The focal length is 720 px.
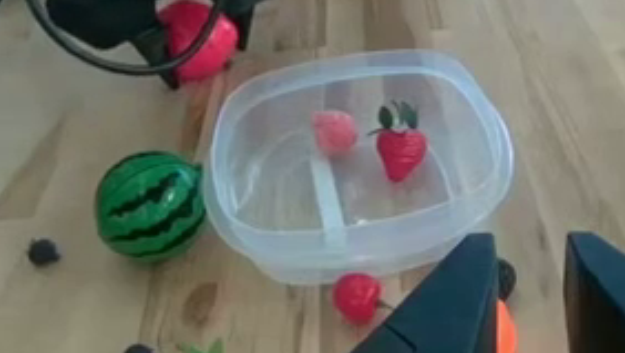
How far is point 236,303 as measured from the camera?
41.7 cm

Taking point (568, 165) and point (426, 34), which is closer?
point (568, 165)

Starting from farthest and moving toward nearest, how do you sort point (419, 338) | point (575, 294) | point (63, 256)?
point (63, 256)
point (575, 294)
point (419, 338)

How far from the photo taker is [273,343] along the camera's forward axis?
394 millimetres

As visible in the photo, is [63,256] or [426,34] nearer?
[63,256]

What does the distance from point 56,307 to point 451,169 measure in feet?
0.783

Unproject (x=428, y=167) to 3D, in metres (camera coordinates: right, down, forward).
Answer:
(0.076, -0.006, 0.463)

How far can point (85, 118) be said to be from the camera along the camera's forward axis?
579 millimetres

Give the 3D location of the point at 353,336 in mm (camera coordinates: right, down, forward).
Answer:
(23, 83, 385)

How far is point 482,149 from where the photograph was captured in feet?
1.404

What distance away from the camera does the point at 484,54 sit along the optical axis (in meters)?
0.561

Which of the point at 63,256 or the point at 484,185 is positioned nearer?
the point at 484,185

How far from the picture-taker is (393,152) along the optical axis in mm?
450

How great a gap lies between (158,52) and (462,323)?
46.0cm

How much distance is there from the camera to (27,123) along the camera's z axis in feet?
1.930

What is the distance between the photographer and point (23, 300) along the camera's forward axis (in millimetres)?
446

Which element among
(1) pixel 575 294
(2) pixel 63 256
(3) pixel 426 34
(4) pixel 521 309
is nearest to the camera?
(1) pixel 575 294

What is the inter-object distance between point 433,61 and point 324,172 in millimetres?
106

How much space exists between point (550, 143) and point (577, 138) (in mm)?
19

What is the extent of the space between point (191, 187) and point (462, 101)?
17.4 centimetres

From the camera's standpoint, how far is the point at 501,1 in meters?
0.624

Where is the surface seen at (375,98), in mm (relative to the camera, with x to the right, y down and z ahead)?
(44, -53, 488)

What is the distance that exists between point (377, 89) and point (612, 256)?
0.403 metres
